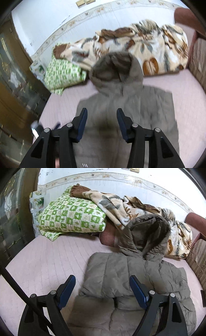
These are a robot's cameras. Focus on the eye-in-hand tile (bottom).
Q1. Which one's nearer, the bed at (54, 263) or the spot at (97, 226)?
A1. The bed at (54, 263)

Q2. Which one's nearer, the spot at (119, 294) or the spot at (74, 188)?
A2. The spot at (119, 294)

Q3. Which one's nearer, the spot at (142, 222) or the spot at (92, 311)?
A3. The spot at (92, 311)

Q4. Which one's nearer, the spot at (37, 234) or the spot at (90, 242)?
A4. The spot at (90, 242)

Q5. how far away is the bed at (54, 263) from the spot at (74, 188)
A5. 0.553 m

